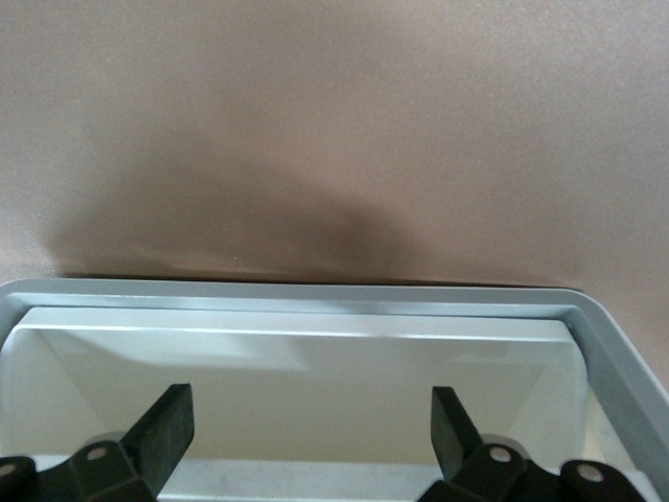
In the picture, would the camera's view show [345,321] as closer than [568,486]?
No

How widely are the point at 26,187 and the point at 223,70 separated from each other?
0.106 m

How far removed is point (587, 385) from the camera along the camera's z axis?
17.3 centimetres

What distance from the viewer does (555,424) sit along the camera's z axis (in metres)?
0.185

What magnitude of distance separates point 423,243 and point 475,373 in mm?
69

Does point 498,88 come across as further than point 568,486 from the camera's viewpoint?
Yes

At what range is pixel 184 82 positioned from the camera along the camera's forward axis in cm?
14.1

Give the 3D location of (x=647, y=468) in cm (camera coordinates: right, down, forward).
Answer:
(10.8, 7.4, 14.1)

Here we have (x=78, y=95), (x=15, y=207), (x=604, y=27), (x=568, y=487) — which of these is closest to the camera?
(x=568, y=487)

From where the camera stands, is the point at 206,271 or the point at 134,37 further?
the point at 206,271

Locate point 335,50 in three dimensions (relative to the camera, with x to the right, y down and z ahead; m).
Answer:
(-0.001, -0.067, 0.132)

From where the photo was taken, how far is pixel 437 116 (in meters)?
0.144

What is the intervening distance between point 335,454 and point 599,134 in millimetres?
210

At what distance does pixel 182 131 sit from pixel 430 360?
0.144 m

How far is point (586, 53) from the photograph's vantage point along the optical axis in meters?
0.128

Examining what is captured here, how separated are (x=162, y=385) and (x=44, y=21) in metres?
0.161

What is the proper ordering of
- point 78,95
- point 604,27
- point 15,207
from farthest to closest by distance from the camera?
1. point 15,207
2. point 78,95
3. point 604,27

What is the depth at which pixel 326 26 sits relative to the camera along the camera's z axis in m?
0.128

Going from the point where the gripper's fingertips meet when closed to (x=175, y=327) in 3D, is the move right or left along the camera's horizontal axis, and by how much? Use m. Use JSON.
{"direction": "left", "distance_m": 0.062}

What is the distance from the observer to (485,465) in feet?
0.334

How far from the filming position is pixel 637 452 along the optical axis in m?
0.145

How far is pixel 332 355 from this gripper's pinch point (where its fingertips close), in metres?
0.030

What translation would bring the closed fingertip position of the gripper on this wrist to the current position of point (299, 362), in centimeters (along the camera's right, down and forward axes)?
(-0.8, -1.2, 2.7)

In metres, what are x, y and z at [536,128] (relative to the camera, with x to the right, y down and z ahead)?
(0.071, -0.046, 0.144)

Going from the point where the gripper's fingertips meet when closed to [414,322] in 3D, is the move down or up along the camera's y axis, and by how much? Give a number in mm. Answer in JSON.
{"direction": "up", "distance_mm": 32}

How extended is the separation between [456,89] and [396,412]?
158mm

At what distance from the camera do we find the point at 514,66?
5.19 inches
